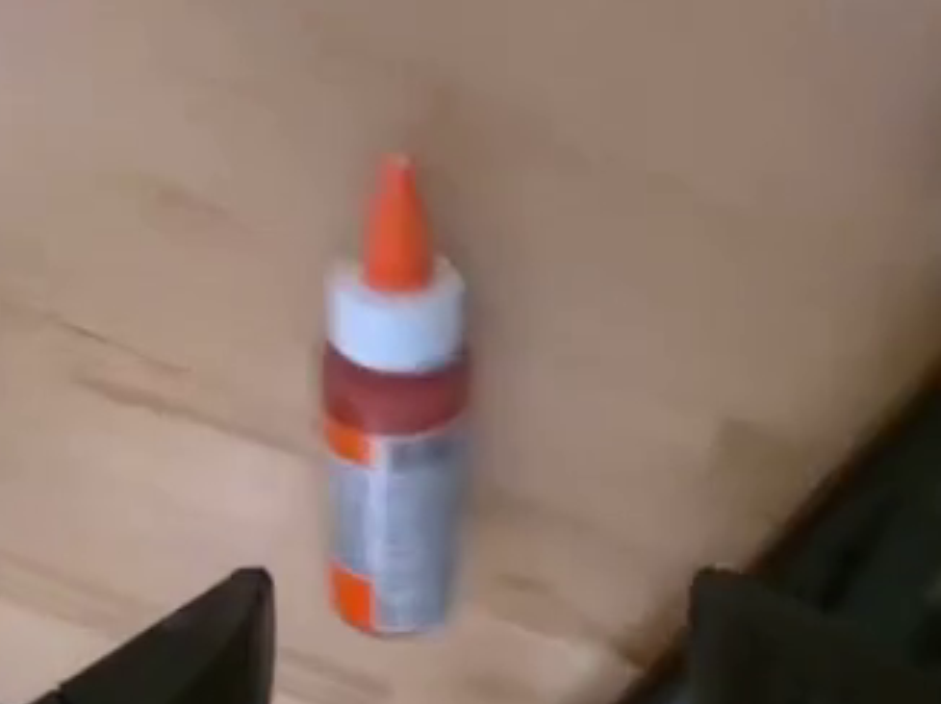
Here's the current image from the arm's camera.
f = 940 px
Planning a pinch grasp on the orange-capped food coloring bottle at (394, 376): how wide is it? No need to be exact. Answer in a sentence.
Measured across, the orange-capped food coloring bottle at (394, 376) comes to 0.03 m.
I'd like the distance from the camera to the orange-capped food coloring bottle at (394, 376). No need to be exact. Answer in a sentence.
From the lens, the orange-capped food coloring bottle at (394, 376) is about 0.19 m away.
